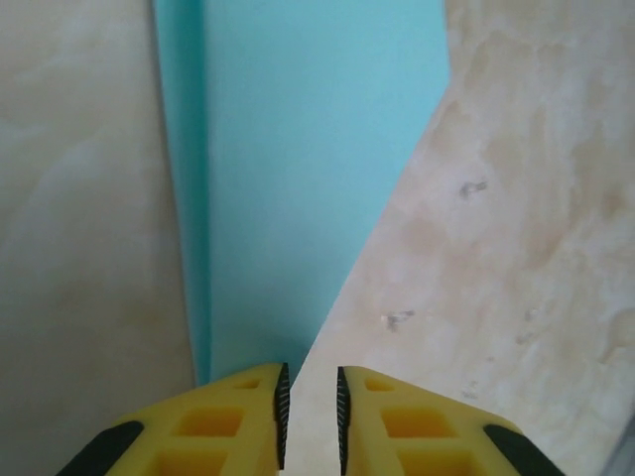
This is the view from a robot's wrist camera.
- jaw tip to the thin turquoise paper sheet at <320, 91> distance: 71 mm.
